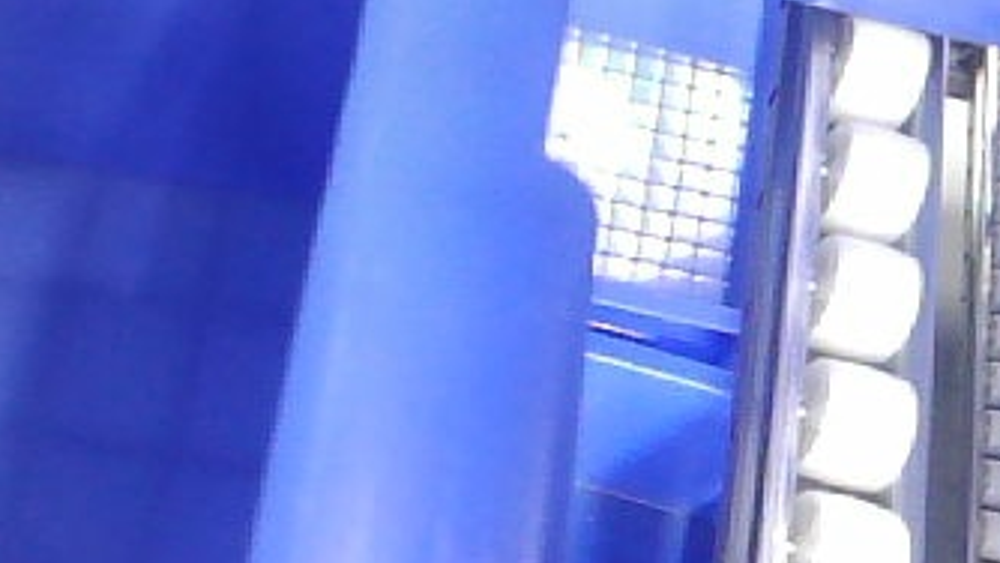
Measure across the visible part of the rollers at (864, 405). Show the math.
True size ≈ 3.0 cm
Edges: (799, 401), (921, 410)
Apparent size = √((921 − 799)² + (410 − 401)²) = 122 px
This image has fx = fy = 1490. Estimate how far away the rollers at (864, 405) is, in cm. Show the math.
Depth = focal length × true size ÷ apparent size = 1490 × 3.0 ÷ 122 = 36.6 cm
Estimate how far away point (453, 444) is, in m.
0.11
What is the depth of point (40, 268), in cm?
30.7
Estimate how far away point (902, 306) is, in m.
0.39
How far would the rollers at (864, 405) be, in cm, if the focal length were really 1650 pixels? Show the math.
Depth = focal length × true size ÷ apparent size = 1650 × 3.0 ÷ 122 = 40.6 cm
